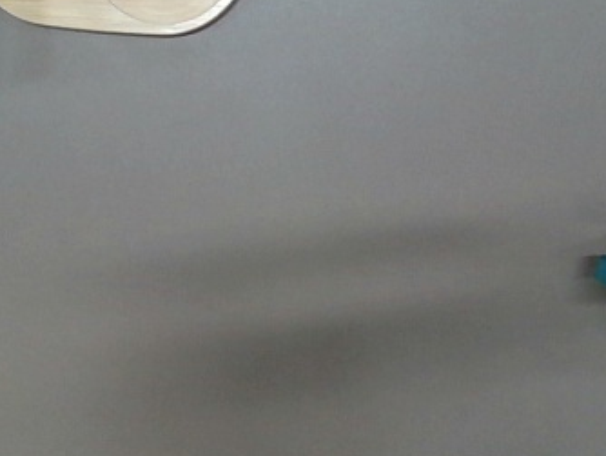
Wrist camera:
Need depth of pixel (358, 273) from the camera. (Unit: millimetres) It's roughly 577 mm from the lens.
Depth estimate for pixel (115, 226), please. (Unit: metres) It's roughly 0.573 m from the lens.
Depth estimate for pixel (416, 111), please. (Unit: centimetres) About 54.9 cm.
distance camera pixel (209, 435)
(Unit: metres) Approximately 0.610 m.
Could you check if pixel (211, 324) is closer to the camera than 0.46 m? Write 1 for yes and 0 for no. 0
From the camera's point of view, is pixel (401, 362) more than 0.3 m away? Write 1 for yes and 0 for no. 1
